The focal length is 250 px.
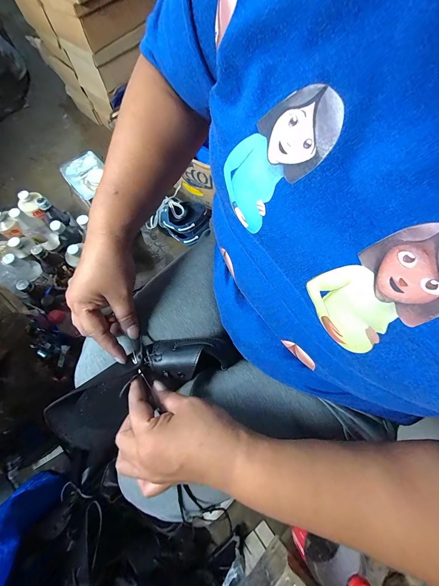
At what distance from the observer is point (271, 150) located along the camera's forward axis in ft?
0.476

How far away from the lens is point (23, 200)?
2.466 feet

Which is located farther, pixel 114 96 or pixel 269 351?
pixel 114 96

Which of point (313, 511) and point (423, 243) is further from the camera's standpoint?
point (313, 511)

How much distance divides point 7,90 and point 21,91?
6.2cm

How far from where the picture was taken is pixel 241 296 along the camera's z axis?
0.275 m

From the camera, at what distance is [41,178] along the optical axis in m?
0.993

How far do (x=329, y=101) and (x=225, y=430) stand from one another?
0.235 m

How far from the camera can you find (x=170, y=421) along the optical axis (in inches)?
8.48

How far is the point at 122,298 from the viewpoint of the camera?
269mm

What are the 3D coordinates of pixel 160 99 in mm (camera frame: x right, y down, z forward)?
(-58, -191, 247)

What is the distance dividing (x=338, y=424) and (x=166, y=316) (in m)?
0.226

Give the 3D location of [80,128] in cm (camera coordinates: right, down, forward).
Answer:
(-58.1, -68.8, 105.0)

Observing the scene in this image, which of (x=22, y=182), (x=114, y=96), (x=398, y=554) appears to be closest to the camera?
(x=398, y=554)

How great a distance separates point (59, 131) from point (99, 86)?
1.031 ft

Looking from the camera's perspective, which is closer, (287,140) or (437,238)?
(437,238)

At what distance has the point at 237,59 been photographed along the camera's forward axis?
145 mm

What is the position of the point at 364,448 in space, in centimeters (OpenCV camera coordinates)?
(11.7, 12.6, 20.3)

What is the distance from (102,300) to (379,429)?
33.0cm

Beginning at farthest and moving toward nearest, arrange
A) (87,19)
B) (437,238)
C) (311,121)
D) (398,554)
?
(87,19)
(398,554)
(311,121)
(437,238)

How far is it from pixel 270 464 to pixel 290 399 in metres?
0.099

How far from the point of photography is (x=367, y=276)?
12.5 centimetres

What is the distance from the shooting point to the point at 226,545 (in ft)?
1.788
